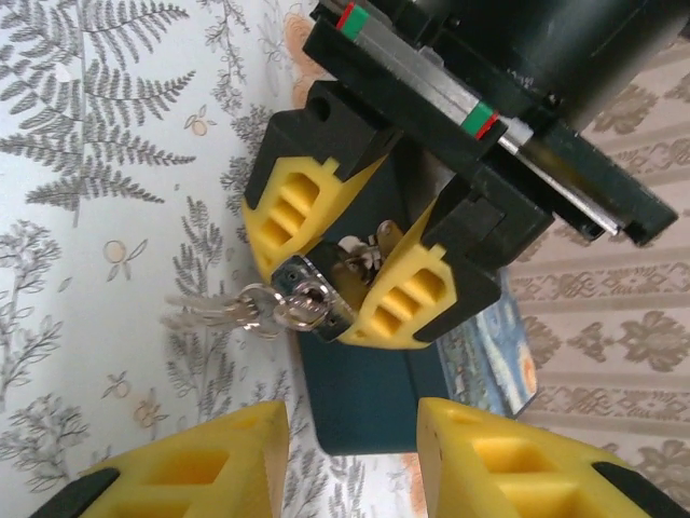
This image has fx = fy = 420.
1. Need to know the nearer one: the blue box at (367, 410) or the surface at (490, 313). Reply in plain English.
Looking at the blue box at (367, 410) and the surface at (490, 313), the camera sits closer to the blue box at (367, 410).
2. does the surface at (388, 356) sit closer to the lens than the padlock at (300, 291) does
no
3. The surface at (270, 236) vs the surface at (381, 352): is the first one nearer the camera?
yes
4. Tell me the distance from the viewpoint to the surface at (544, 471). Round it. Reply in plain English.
From the lens, the surface at (544, 471) is about 6 cm away.
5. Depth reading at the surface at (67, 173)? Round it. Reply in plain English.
The camera sees the surface at (67, 173) at a depth of 15 cm.
